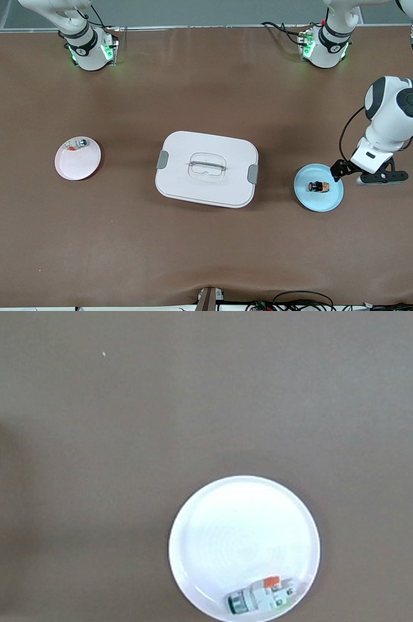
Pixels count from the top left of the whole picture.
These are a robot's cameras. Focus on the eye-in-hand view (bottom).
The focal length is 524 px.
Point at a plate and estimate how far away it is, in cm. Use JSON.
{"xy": [238, 533], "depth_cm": 65.2}
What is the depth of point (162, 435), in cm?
64.2
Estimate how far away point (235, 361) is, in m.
0.627
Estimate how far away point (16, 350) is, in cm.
63.1
